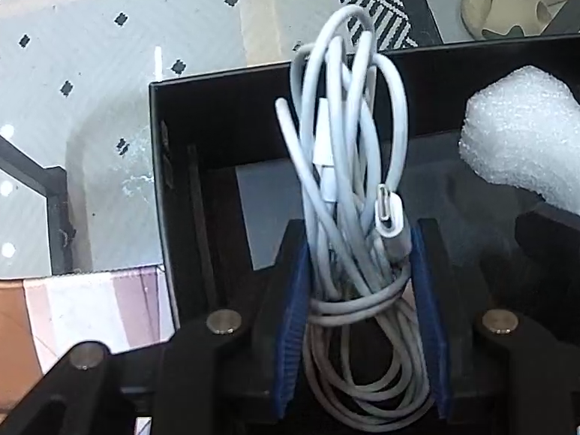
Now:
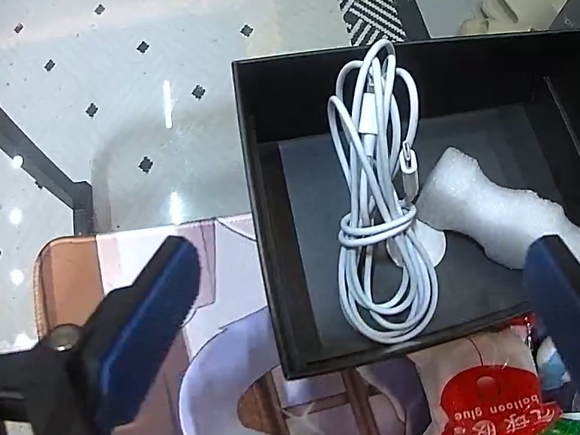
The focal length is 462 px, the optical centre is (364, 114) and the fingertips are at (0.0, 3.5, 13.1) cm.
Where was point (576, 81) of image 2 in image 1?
out of view
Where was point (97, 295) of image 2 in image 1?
[28, 353]
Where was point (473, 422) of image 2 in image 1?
out of view
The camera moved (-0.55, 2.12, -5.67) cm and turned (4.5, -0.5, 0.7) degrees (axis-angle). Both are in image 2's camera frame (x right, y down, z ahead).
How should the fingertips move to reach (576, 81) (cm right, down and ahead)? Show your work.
Same point in image 1: out of view, so can't triangulate
Depth: about 22.0 cm
Right of the camera: about 11.0 cm
Down from the camera: about -1.7 cm
From the fingertips = (right, down, depth) - fingertips = (11.0, -1.7, 22.0) - (0.0, 3.5, 13.1) = (11.0, -5.2, 8.9) cm
Is that point where the fingertips would close? no
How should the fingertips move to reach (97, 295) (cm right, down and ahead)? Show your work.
Same point in image 1: (28, 353)
Lens distortion: too large to triangulate
Depth: about 17.8 cm
Right of the camera: about -12.5 cm
Down from the camera: about 8.5 cm
From the fingertips = (right, down, depth) - fingertips = (-12.5, 8.5, 17.8) - (0.0, 3.5, 13.1) = (-12.5, 5.0, 4.7) cm
Is that point where the fingertips would close? no
